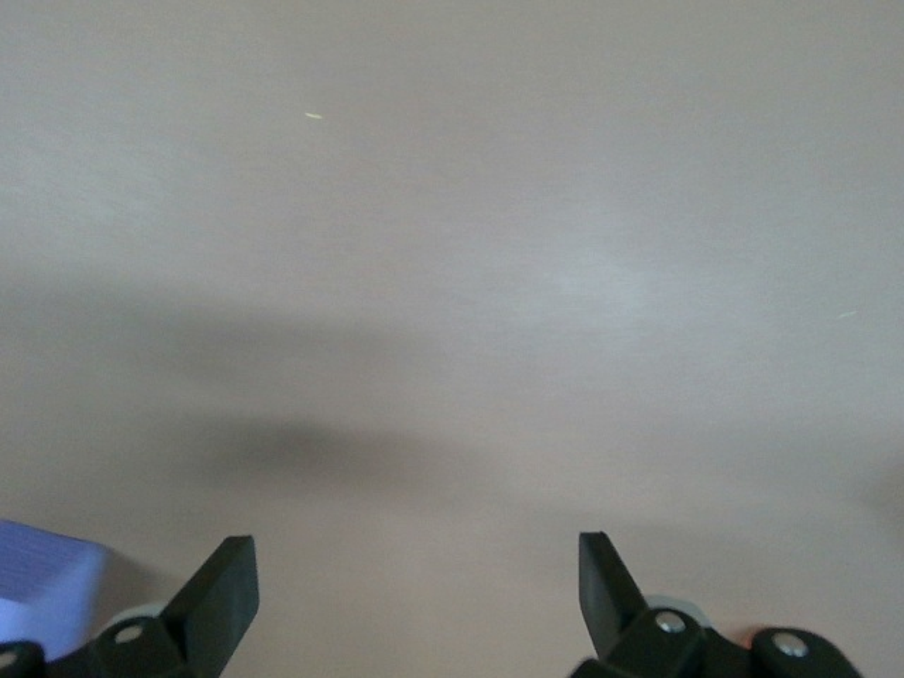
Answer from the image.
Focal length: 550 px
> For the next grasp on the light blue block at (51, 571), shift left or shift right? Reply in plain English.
Easy: left.
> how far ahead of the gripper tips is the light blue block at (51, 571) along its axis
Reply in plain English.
I'd say 4.2 inches.
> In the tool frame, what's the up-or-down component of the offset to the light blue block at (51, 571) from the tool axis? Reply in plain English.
Around 2.8 inches down, I think.
